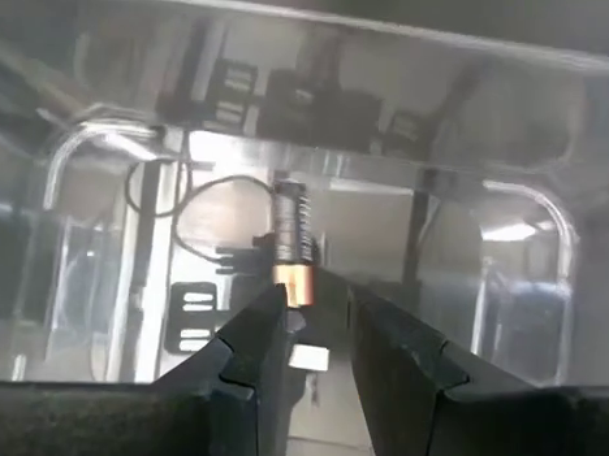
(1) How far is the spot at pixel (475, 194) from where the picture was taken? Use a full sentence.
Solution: Seen from the camera, the spot at pixel (475, 194) lies at a depth of 0.191 metres.
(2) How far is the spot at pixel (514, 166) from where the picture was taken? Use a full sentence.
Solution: Seen from the camera, the spot at pixel (514, 166) lies at a depth of 0.188 metres.
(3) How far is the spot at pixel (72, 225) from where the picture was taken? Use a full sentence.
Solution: Seen from the camera, the spot at pixel (72, 225) lies at a depth of 0.176 metres.
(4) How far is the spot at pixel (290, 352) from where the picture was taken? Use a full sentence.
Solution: Seen from the camera, the spot at pixel (290, 352) lies at a depth of 0.175 metres.
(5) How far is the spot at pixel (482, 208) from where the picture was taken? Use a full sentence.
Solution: Seen from the camera, the spot at pixel (482, 208) lies at a depth of 0.190 metres.
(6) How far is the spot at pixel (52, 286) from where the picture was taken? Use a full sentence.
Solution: Seen from the camera, the spot at pixel (52, 286) lies at a depth of 0.173 metres.
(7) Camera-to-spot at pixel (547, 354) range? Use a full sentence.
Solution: From the lens, the spot at pixel (547, 354) is about 0.187 metres away.
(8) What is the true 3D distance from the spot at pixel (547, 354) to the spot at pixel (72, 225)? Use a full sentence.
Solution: Going straight from the spot at pixel (547, 354) to the spot at pixel (72, 225) covers 0.213 metres.
